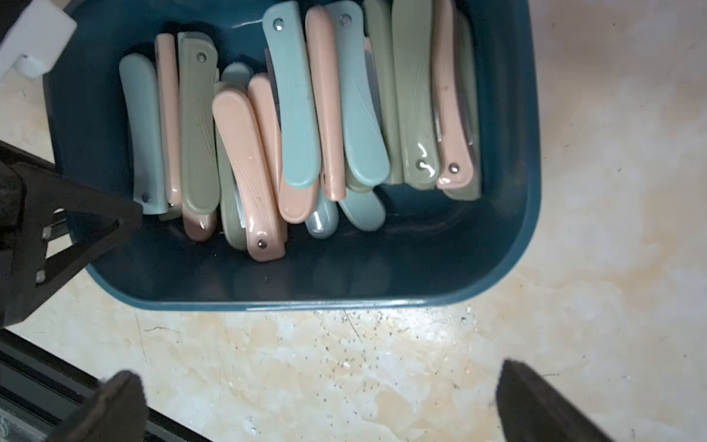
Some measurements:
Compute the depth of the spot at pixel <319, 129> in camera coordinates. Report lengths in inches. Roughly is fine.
9 in

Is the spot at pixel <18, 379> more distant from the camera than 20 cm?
Yes

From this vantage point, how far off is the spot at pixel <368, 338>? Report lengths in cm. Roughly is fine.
28 cm

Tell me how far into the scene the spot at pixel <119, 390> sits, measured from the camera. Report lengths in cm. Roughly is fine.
9 cm

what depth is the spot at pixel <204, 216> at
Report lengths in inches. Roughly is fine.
10 in

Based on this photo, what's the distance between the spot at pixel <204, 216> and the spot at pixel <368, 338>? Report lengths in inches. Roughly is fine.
5 in

